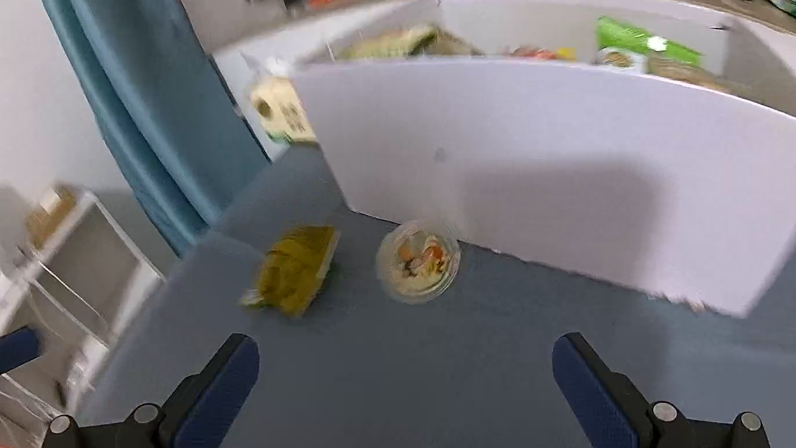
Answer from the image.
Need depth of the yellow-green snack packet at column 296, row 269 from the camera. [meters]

The depth is 0.204 m.

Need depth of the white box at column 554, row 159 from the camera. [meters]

The depth is 0.141 m.

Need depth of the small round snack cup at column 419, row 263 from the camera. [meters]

The depth is 0.189 m.

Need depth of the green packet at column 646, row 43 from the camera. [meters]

The depth is 0.174 m.

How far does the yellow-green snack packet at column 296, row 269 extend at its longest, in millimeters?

Roughly 58 mm at its longest.

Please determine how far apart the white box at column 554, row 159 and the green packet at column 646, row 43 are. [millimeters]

Estimated: 146 mm.

